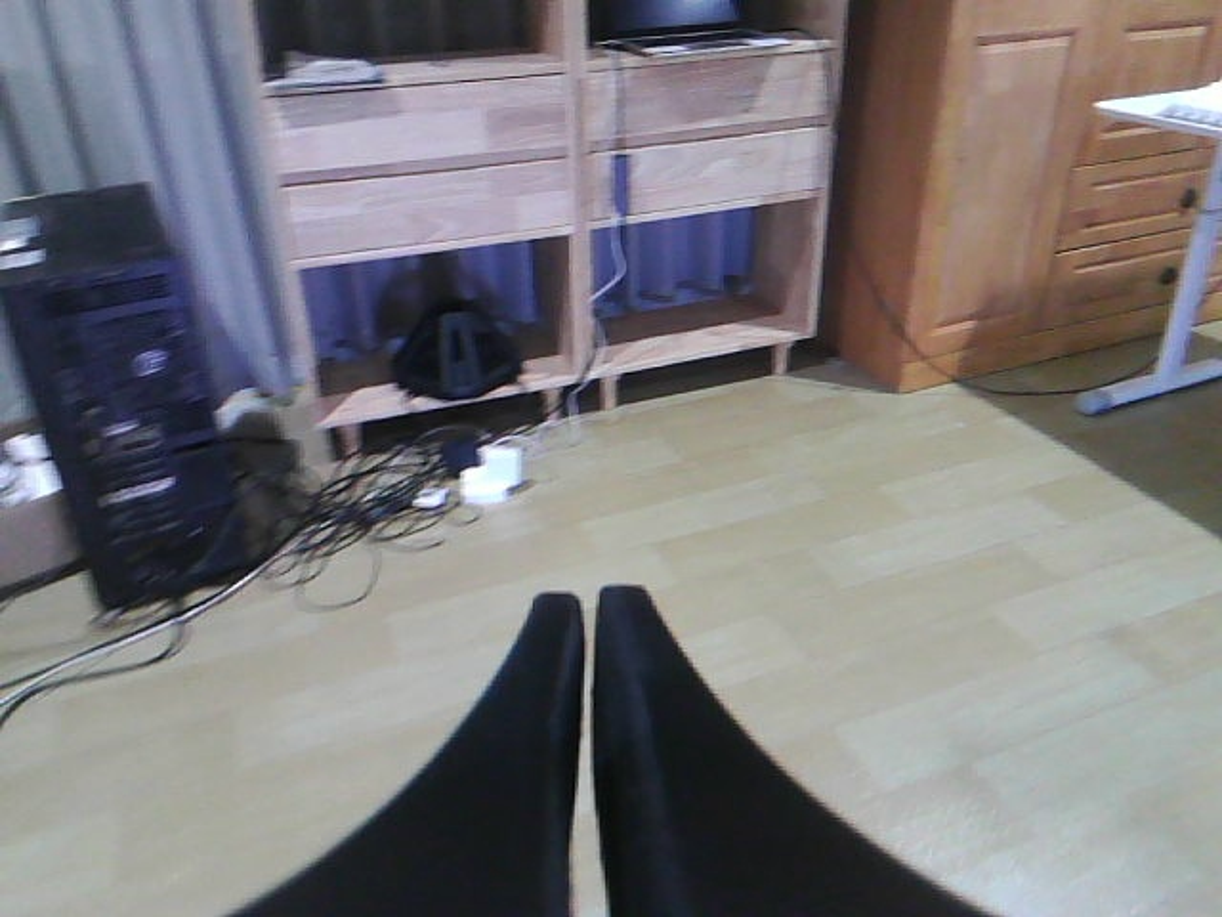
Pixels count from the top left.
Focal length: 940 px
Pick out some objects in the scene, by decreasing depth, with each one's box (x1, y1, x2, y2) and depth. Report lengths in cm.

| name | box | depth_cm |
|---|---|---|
| blue curtain | [592, 210, 754, 317] | 246.4 |
| blue curtain | [302, 243, 548, 359] | 219.8 |
| wooden cabinet | [825, 0, 1222, 390] | 195.4 |
| blue curtain | [0, 0, 298, 422] | 192.8 |
| wooden cabinet | [582, 34, 838, 403] | 192.7 |
| white power adapter | [460, 445, 523, 504] | 186.4 |
| white power adapter | [412, 487, 449, 510] | 184.1 |
| wooden shelf unit | [262, 0, 848, 445] | 178.0 |
| black cable | [0, 560, 269, 724] | 143.7 |
| black computer tower | [0, 185, 246, 609] | 136.5 |

